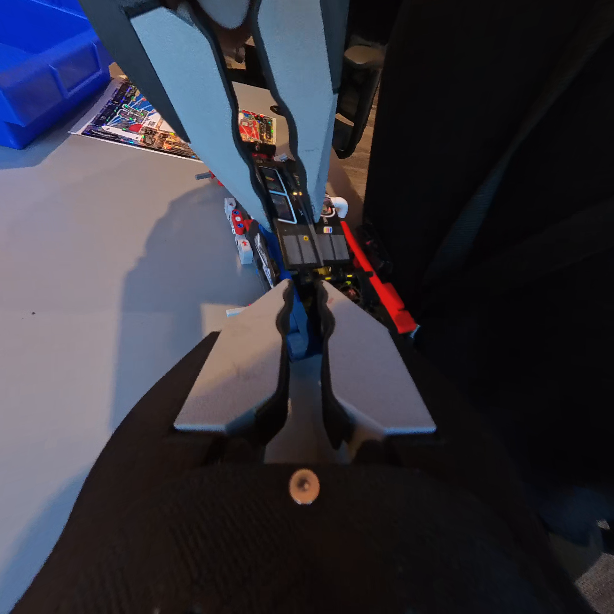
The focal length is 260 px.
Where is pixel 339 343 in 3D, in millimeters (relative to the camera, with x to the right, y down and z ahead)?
(11, 13, 89)

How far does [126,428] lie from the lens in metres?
0.06

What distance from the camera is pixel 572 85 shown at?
0.313 feet

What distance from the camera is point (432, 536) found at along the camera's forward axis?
44mm

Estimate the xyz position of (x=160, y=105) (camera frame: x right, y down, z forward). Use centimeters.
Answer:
(-6.2, -8.5, 10.8)

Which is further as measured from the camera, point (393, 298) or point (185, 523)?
point (393, 298)

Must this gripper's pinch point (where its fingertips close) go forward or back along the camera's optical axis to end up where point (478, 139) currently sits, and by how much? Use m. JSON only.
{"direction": "back", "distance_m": 0.020}

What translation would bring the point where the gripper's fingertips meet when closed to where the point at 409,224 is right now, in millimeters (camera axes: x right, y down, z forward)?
(70, -41, 23)

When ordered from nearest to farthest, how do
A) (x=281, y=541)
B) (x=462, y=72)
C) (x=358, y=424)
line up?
(x=281, y=541) → (x=358, y=424) → (x=462, y=72)

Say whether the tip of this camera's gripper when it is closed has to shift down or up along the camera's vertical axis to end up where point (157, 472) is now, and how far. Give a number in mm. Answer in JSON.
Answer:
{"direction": "down", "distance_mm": 51}

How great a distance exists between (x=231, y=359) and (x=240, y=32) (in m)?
0.16

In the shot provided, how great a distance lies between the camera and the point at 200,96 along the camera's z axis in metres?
0.11

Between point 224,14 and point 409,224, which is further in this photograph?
point 409,224

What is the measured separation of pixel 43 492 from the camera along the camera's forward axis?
116 millimetres

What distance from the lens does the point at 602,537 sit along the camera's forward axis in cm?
30.8

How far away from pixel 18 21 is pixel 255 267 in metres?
0.40

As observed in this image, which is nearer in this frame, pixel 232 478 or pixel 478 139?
pixel 232 478

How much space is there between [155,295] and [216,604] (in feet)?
0.59

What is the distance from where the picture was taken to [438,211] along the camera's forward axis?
15.9 centimetres

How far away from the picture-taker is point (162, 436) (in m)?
0.06

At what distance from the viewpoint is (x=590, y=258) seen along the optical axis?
10.1 cm

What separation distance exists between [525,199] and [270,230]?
12.9 cm

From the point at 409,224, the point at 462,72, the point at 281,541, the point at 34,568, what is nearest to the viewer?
the point at 281,541

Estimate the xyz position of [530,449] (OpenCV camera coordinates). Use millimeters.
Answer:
(118, 75, 136)

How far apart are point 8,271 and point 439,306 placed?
0.28m

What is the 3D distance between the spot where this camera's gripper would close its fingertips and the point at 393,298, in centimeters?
6.4

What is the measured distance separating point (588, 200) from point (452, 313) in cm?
7.7
